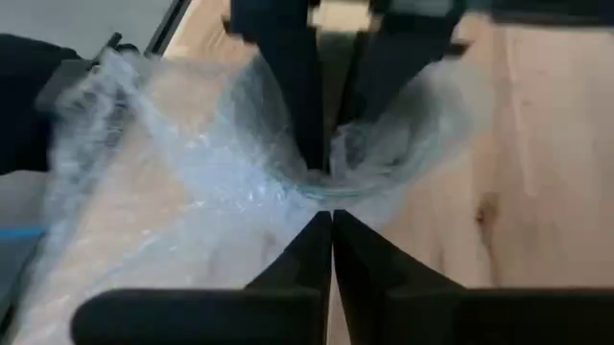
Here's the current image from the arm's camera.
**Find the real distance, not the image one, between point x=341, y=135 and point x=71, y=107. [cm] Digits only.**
19.0

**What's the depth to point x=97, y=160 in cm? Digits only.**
22.7

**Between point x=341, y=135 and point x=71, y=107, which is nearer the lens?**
point x=341, y=135

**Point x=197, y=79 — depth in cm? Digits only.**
26.5

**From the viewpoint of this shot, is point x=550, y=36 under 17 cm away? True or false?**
false

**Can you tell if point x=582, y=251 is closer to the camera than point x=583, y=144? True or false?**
true

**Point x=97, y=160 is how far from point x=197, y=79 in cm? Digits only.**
10.1

